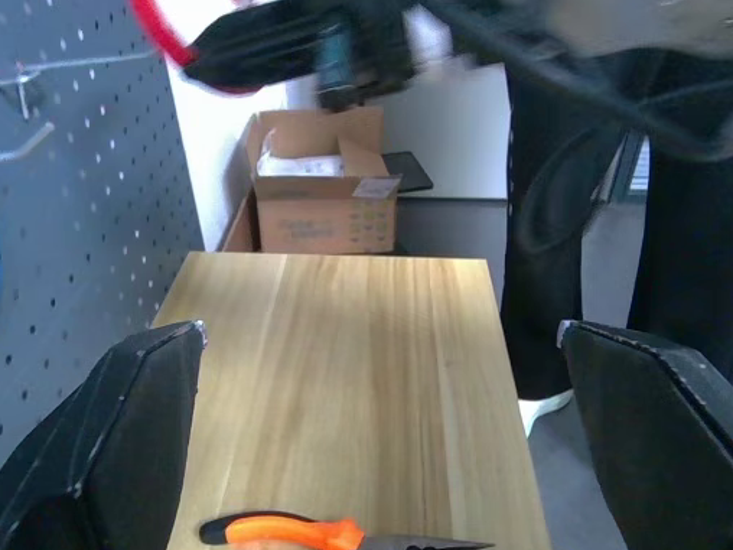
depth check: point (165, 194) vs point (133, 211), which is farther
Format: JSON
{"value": "point (165, 194)"}
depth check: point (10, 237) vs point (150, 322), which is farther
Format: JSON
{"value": "point (150, 322)"}
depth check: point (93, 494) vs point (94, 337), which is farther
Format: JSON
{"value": "point (94, 337)"}
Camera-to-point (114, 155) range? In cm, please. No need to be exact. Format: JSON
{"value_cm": 40}
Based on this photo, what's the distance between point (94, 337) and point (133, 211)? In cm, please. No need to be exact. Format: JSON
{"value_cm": 11}
